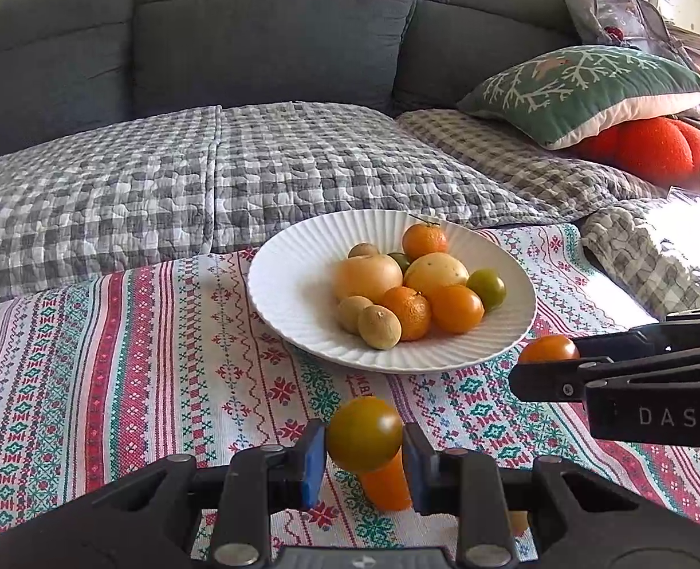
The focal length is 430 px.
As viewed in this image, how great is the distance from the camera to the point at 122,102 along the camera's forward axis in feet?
2.459

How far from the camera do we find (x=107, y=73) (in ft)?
2.343

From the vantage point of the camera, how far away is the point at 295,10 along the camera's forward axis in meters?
0.745

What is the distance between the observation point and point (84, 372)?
25.4 centimetres

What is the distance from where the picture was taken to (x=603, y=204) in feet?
1.475

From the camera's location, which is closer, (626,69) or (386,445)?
(386,445)

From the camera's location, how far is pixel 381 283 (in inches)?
11.85

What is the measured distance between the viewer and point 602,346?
0.185 metres

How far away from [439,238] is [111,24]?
87.6cm

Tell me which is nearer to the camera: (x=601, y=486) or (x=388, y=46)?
(x=601, y=486)

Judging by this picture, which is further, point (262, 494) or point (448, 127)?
point (448, 127)

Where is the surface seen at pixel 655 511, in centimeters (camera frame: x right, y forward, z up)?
(5.6, 5.5, -4.0)

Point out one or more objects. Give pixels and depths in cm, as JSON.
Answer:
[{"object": "greenish-yellow tomato", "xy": [365, 431], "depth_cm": 13.9}]

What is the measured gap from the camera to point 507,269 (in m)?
0.332

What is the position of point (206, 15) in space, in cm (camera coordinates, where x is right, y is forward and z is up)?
(-29.6, 72.2, 56.6)

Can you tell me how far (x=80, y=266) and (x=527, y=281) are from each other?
1.291 feet

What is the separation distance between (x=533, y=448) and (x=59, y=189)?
50.7 cm

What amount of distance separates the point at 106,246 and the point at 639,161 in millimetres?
724
